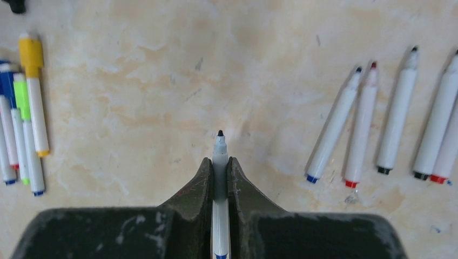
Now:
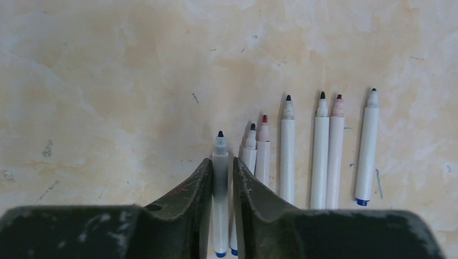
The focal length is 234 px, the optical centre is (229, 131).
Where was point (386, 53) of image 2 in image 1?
out of view
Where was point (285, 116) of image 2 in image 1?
[406, 68]
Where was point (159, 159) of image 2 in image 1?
[276, 88]
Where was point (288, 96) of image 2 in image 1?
[414, 48]
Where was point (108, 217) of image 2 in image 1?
on the gripper
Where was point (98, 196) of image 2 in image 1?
[223, 106]
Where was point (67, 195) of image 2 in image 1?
[204, 101]
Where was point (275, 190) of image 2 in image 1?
[377, 140]
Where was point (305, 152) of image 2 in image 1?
[421, 110]
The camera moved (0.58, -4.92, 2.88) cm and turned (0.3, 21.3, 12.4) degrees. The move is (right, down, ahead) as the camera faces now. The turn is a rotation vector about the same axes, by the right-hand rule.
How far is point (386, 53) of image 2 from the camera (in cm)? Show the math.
Match in image 1: out of view, so can't triangulate
Estimated depth ~ 17.1 cm
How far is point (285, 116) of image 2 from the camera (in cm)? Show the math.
Match in image 1: (406, 68)
Lens distortion: small
With the camera's turn undone = (406, 68) rotated by (-0.3, -21.3, -12.4) degrees = (282, 57)
Parallax in y = 57 - 116 = -59 px
Pixels from centre = 57 - 131 = -74 px
Depth = (focal length * move down - pixels from centre * move ahead) / parallax = (234 * (-4.92) - (-74) * 2.88) / (-59) = (-1151.28 - (-213.12)) / (-59) = -938.16 / (-59) = 15.9 cm
